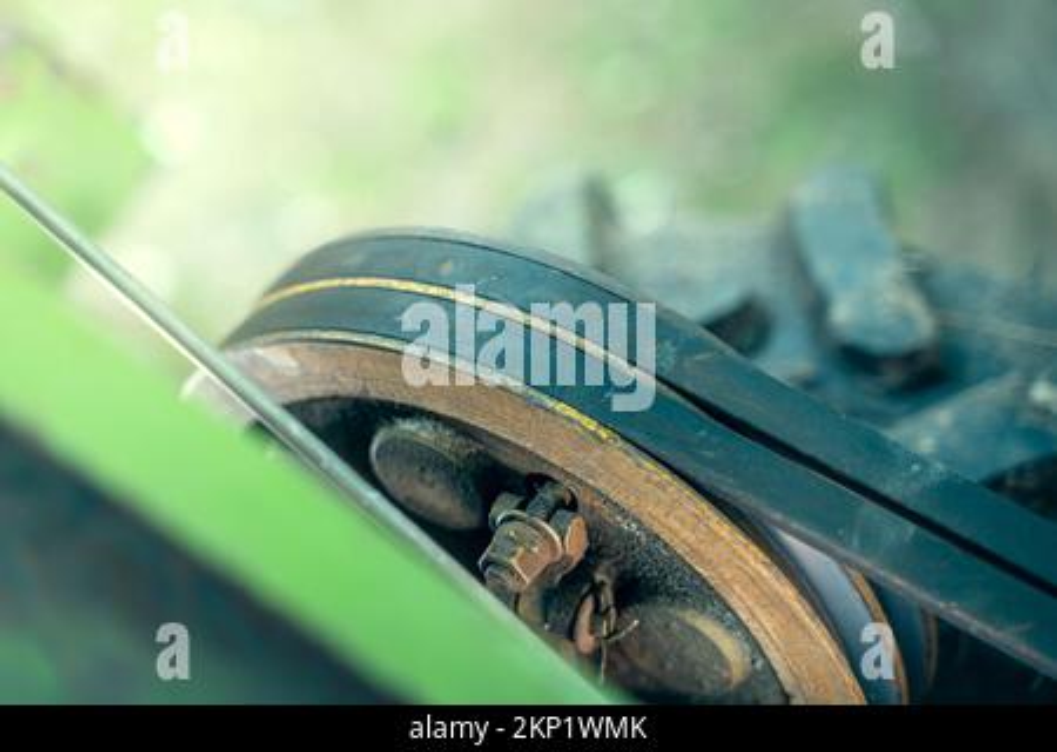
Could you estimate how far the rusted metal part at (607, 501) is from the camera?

63.9 centimetres

